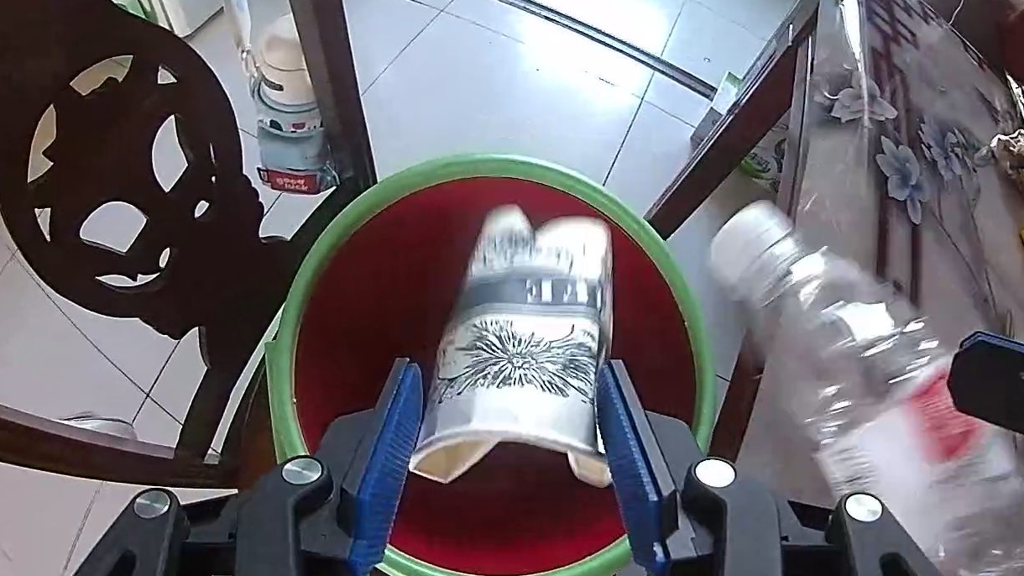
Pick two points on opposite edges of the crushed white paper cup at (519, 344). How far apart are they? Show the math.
Actual size ≈ 4.0 cm
Endpoints: (439, 343), (608, 347)
Size in the image = sqrt((608 - 439)^2 + (347 - 343)^2) = 169 px
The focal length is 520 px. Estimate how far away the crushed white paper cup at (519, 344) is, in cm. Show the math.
Distance from the camera = focal length * actual size / size in the image = 520 * 4.0 / 169 = 12.3 cm
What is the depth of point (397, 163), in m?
1.07
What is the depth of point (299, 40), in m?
0.37
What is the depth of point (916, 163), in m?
0.28
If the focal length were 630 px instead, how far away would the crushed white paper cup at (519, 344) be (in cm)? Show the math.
Distance from the camera = focal length * actual size / size in the image = 630 * 4.0 / 169 = 14.9 cm
